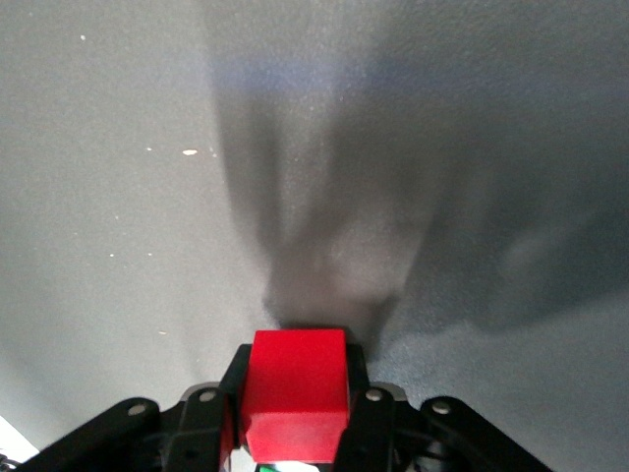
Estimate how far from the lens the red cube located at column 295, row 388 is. 122 mm
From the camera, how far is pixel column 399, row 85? 89 mm
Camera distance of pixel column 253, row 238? 132 mm
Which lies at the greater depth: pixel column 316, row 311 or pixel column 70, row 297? Pixel column 70, row 297
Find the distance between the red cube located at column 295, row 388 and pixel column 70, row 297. 142 mm
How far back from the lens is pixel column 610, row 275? 104 mm
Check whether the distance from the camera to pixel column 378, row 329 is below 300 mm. Yes
